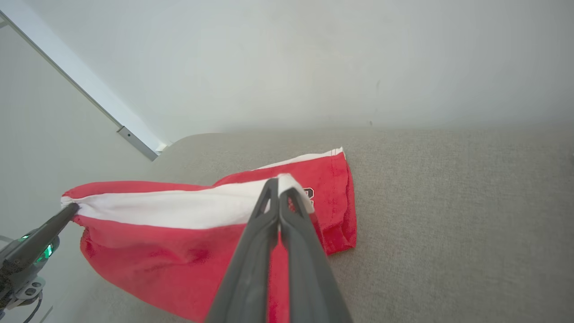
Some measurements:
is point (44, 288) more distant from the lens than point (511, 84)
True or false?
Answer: True
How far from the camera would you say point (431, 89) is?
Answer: It's 371 mm away.
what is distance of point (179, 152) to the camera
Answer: Somewhere near 560 mm.
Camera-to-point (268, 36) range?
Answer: Point (268, 36) sits about 437 mm away.
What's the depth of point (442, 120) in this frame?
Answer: Around 398 mm.
